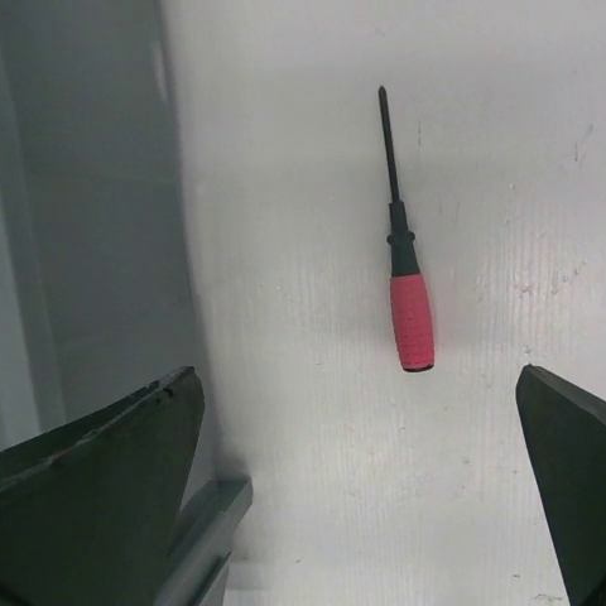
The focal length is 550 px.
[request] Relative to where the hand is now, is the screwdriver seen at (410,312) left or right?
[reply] right
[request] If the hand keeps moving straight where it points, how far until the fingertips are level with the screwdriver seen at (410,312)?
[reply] ~11.2 centimeters
